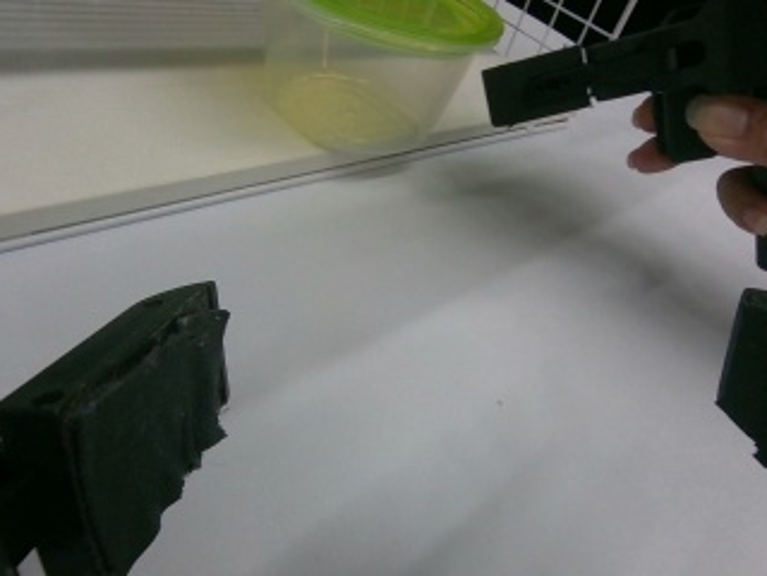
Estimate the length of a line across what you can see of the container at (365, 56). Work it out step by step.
Actual span ≈ 8.3 cm
Edge pixels: (269, 76), (461, 76)
Span in the image = 461 - 269 = 192 px
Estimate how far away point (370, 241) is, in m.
0.217
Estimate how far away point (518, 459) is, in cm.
16.5
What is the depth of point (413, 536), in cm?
13.8
